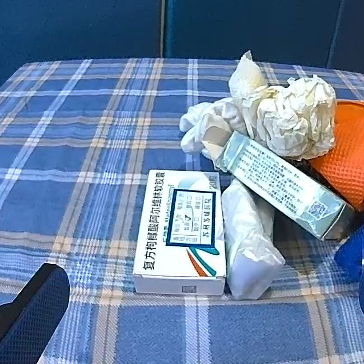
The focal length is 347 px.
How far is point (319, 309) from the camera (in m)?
0.18
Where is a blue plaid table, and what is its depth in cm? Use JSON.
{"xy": [57, 176], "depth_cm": 25.4}
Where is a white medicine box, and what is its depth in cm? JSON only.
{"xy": [182, 235], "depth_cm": 19.4}
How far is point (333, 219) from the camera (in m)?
0.18
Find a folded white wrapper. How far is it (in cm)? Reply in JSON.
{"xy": [250, 246], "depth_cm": 17.3}
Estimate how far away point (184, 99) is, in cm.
37.0
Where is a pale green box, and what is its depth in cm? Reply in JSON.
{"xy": [284, 184], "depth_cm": 19.4}
